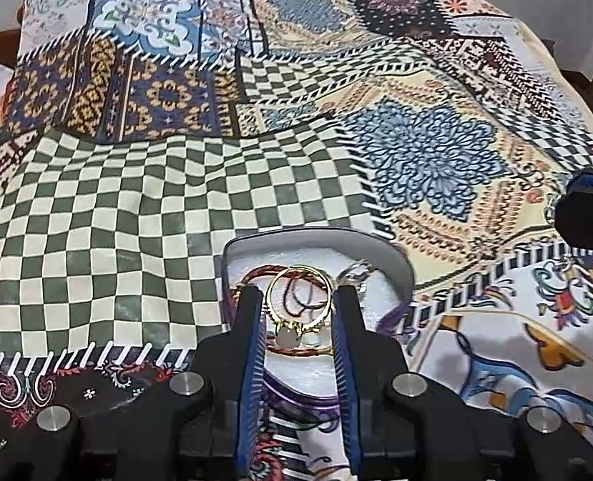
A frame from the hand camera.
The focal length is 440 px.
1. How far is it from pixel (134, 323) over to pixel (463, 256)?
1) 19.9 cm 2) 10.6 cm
1
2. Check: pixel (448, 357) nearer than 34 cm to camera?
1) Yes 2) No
1
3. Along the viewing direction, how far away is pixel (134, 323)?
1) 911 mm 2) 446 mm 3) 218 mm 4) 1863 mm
3
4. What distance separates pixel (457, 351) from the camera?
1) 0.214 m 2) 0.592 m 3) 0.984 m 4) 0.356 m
1
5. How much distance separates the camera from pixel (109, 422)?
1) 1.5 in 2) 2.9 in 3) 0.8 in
2
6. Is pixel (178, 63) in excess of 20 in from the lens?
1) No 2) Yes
1
